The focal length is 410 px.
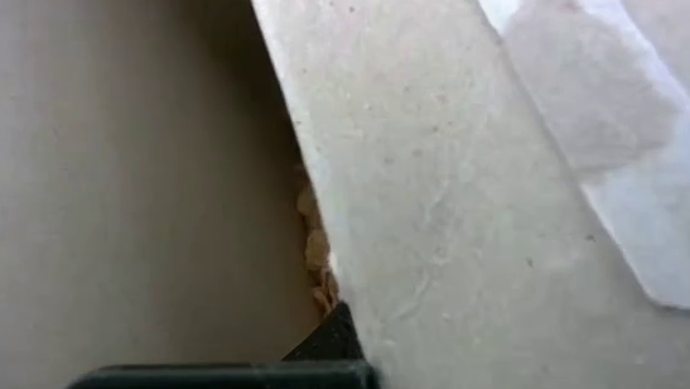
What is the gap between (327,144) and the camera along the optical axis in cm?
6.8

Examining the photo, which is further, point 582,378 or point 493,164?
point 493,164

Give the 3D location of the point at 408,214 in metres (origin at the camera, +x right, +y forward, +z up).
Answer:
(0.009, 0.061, -0.003)

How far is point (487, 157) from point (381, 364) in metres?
0.033

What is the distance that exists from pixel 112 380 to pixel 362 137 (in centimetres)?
4.6

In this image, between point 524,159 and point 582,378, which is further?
point 524,159

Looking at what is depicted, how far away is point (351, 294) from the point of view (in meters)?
0.061

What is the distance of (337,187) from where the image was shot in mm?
66

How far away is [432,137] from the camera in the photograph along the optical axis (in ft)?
0.204

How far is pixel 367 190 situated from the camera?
6.4 centimetres

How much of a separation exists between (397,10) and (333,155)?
2.6cm

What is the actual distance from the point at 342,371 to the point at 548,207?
3.7 centimetres

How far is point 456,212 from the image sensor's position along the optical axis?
0.059 metres

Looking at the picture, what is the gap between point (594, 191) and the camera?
0.053 metres

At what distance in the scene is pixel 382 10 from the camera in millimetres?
69

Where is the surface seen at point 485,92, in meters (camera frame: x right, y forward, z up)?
(0.021, 0.061, 0.015)

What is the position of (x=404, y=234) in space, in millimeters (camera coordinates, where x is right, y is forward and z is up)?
(9, 61, -6)

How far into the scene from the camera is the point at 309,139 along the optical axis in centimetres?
7.0

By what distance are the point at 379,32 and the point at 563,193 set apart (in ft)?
0.127
